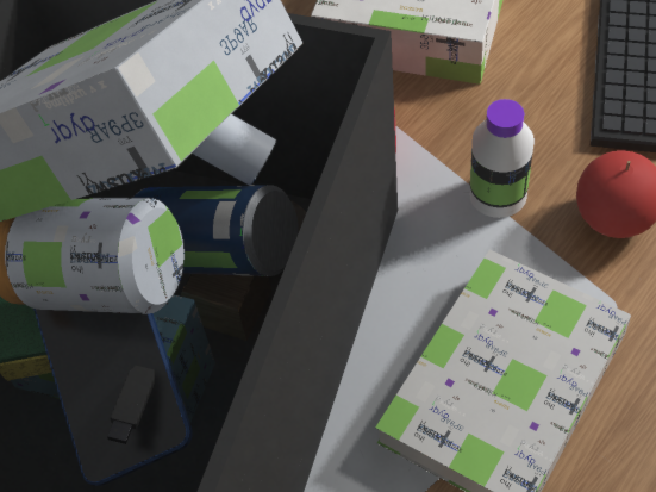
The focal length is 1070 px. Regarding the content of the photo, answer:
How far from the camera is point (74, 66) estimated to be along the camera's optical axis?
0.64 meters

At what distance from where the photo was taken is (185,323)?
0.78 meters

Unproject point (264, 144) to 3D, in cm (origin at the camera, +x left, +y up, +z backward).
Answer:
(4.5, 7.3, -76.7)

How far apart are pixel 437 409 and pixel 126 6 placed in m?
0.38

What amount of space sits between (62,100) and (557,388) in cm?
42.6

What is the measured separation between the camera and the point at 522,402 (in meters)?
0.80

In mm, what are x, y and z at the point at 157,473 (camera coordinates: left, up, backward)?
(129, -172, -818)

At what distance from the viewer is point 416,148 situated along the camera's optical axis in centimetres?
97.8

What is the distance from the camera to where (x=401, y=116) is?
1003 mm

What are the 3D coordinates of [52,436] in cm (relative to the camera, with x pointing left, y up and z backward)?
(21.4, -14.8, -84.2)

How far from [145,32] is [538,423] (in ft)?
1.32

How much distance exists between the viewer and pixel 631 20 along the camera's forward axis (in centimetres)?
102.6

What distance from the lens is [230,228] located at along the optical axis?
2.475ft

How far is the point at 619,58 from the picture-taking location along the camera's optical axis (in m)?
1.00

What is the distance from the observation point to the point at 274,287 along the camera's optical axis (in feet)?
2.96
